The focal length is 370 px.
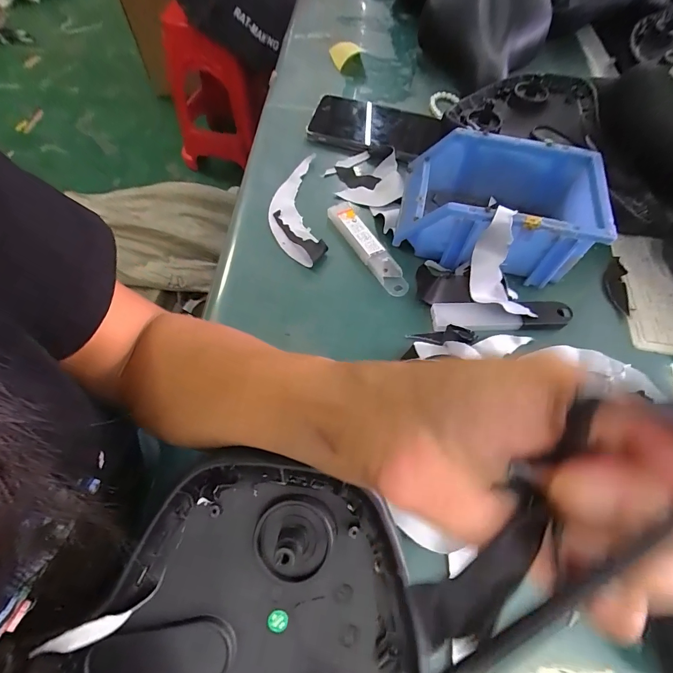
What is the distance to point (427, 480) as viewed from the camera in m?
0.134

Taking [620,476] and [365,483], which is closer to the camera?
[620,476]

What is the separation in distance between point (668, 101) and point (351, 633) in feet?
1.654

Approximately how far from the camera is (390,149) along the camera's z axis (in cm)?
44.9

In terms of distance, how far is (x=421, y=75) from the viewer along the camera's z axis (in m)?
0.620

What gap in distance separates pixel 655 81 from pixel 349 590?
0.499 m

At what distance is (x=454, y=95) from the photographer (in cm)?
54.8

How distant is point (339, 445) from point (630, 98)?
483mm

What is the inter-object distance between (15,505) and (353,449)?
0.407 feet

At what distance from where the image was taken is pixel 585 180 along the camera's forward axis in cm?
37.7

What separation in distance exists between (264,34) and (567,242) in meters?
1.138

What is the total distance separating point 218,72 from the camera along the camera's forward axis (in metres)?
1.335

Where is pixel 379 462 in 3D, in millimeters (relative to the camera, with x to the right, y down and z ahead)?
(16, 47, 139)

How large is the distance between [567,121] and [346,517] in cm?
53.1

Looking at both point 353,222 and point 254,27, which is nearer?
point 353,222

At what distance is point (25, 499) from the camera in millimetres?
136

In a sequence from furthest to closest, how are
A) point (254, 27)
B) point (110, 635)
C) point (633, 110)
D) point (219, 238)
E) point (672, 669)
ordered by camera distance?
point (254, 27) → point (219, 238) → point (633, 110) → point (672, 669) → point (110, 635)

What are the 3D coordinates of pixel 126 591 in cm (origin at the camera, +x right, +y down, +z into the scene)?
(-10.3, 12.5, 18.2)

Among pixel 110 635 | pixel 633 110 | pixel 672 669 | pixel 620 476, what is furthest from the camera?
pixel 633 110

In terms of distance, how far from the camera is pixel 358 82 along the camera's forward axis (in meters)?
0.577

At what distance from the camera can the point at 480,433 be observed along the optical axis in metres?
0.120

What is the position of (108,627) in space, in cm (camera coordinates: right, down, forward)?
(-11.4, 14.6, 18.6)
